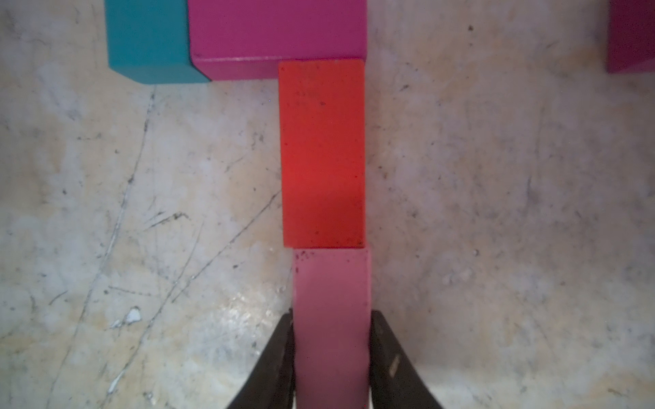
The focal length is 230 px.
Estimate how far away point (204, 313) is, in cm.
10.0
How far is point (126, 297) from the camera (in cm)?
10.1
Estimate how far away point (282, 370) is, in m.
0.070
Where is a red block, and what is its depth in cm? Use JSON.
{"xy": [322, 152], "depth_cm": 8.0}
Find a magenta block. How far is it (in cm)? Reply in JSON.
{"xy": [276, 32], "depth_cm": 7.8}
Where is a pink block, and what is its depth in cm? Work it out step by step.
Location: (331, 318)
Opposite edges: (293, 328), (369, 328)
Apparent size = 369 - 293 = 76 px
Real size ~ 2.7 cm
Depth = focal length * real size / apparent size = 230 * 2.7 / 76 = 8.2 cm
